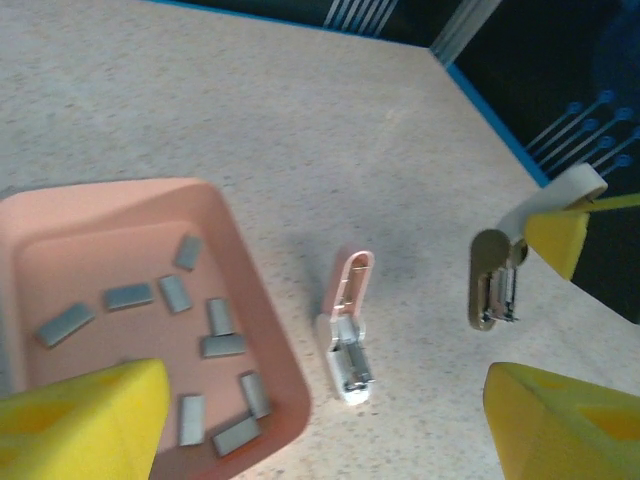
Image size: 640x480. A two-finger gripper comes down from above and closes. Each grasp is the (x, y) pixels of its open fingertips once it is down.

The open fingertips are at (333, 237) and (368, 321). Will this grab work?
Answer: Yes

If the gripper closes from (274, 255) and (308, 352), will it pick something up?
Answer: No

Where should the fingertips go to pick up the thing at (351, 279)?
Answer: [[293, 324], [383, 349]]

